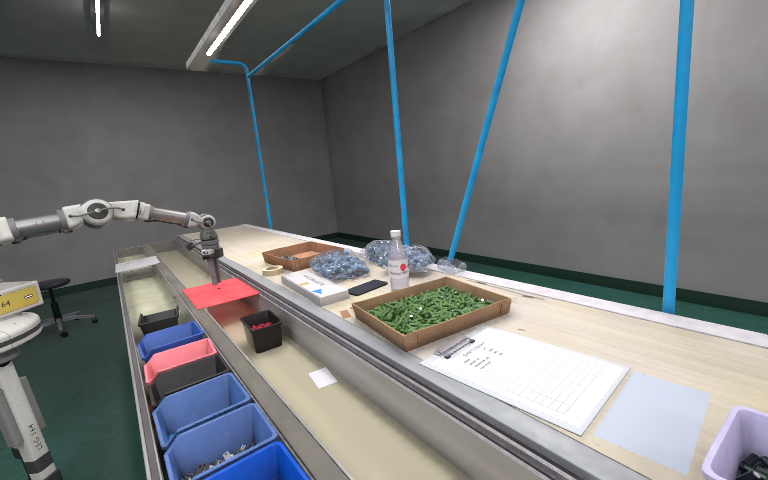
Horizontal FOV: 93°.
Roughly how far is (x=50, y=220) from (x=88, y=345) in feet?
8.241

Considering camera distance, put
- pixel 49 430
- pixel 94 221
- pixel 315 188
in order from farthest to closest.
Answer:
1. pixel 315 188
2. pixel 49 430
3. pixel 94 221

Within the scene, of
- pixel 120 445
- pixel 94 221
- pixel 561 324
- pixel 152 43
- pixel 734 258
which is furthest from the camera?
pixel 152 43

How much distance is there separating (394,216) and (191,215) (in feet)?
13.661

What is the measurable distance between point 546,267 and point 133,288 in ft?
11.133

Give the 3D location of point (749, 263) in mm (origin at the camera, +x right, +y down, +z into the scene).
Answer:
(2453, 158, 2470)

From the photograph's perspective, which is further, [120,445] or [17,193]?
[17,193]

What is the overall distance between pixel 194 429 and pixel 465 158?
398.4cm

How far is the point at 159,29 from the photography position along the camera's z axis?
378.4cm

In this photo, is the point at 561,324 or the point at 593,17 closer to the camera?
the point at 561,324

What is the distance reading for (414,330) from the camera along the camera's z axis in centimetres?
85.8

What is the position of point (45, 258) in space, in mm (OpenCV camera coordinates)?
(-4129, 226, 4490)

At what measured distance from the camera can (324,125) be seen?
654.0 centimetres

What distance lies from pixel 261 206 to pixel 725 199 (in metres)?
5.573

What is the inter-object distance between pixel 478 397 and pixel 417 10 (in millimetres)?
4249

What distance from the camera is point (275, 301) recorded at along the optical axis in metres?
1.290

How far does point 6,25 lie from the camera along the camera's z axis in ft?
11.146

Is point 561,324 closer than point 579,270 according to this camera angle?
Yes

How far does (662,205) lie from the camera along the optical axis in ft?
9.175

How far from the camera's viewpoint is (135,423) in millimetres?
1942

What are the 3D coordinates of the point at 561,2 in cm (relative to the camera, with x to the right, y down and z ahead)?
(149.2, -199.6, 309.3)

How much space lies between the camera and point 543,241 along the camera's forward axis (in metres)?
3.630

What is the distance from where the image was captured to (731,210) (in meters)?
2.492
